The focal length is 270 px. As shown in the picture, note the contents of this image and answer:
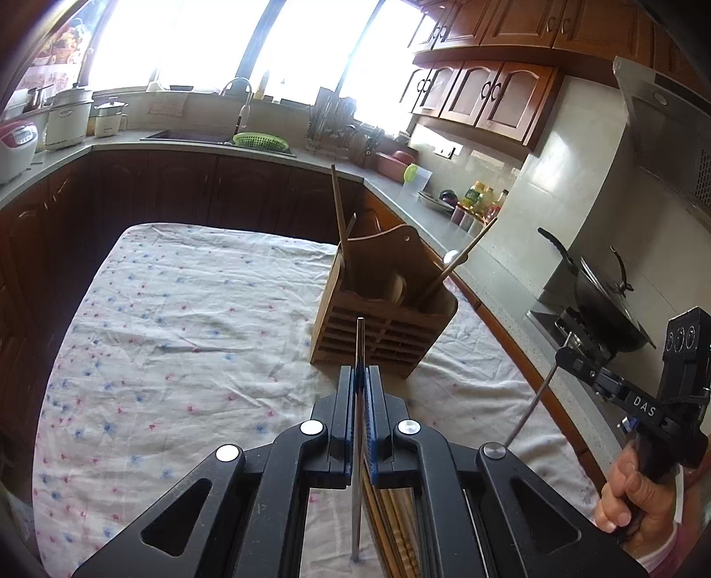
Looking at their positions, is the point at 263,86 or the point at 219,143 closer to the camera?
the point at 219,143

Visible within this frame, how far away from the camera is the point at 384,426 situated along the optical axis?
0.250 ft

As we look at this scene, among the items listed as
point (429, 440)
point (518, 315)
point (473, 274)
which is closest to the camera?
point (429, 440)

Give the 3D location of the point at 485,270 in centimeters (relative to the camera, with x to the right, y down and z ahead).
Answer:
(37.5, -10.0, 75.5)

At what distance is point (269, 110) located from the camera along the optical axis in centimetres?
124.9

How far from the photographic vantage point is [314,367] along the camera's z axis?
0.33m

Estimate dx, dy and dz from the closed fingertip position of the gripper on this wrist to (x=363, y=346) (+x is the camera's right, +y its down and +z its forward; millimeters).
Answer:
(2, -12, 17)

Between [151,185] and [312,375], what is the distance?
121.5 cm

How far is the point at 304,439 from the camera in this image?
69 mm

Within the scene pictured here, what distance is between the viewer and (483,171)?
4.056ft

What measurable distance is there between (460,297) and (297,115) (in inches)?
57.02

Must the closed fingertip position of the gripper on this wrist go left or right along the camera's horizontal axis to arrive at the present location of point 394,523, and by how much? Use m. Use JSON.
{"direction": "right", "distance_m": 0.034}

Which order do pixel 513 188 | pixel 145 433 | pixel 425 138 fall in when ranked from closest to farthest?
pixel 145 433 < pixel 513 188 < pixel 425 138

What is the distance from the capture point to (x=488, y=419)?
35.8 cm

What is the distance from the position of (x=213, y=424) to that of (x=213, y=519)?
0.22m

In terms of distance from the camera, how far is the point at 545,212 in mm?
746

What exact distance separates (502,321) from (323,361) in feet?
1.44

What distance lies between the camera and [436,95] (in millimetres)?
1156

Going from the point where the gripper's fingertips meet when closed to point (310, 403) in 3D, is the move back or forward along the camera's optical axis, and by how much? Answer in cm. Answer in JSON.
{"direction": "forward", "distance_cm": 15.6}

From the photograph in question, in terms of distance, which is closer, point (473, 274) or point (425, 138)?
point (473, 274)

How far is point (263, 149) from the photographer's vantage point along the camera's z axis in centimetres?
107.5

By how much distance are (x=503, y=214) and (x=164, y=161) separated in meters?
1.43

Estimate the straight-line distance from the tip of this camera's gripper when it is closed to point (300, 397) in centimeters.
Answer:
18.5

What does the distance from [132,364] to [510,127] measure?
1.26 metres

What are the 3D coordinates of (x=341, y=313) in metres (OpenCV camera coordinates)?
(-0.020, 0.009, 0.291)

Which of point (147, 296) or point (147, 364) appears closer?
point (147, 364)

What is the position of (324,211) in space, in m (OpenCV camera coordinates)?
(-0.178, -0.461, 1.298)
